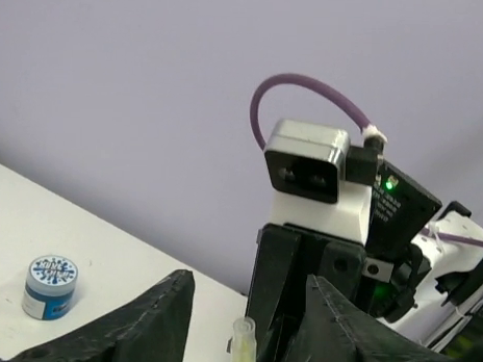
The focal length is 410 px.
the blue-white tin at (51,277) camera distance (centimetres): 55.7
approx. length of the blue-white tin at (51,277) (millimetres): 91
